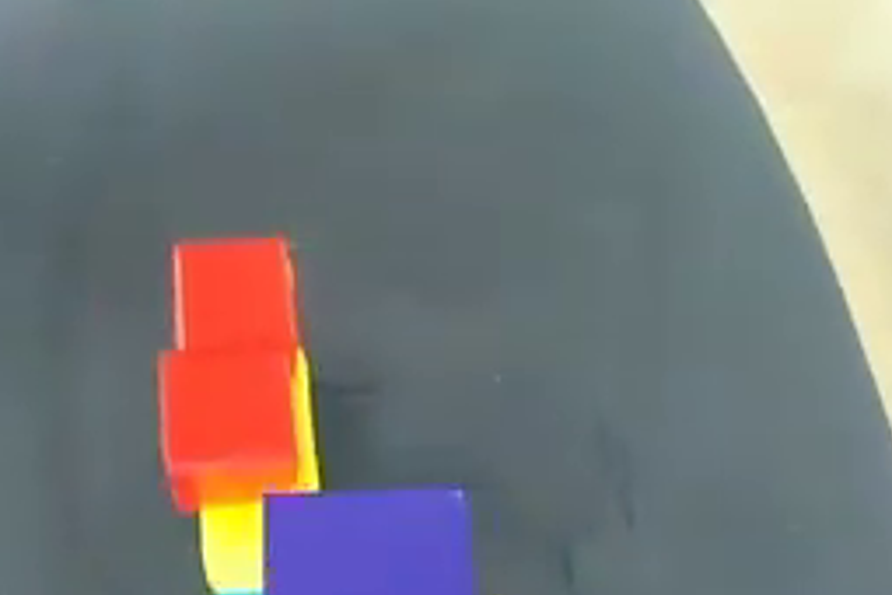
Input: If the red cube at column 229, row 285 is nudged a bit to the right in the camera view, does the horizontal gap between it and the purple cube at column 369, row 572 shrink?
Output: Yes
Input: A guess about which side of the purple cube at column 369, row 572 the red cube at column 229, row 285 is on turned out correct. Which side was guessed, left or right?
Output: Left
